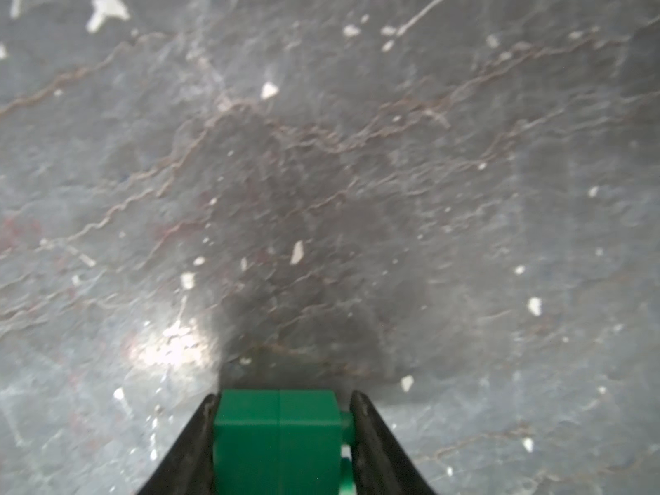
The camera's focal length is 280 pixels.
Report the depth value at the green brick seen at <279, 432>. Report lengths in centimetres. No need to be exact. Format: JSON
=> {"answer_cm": 8}
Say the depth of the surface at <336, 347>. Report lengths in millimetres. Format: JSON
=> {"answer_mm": 99}
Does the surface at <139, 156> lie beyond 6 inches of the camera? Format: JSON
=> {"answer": false}
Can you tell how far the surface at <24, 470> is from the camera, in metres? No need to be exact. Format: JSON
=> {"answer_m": 0.09}
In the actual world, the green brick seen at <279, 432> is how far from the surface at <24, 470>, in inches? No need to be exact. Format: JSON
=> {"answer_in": 4}
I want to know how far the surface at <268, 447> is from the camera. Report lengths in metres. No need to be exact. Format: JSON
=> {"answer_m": 0.08}
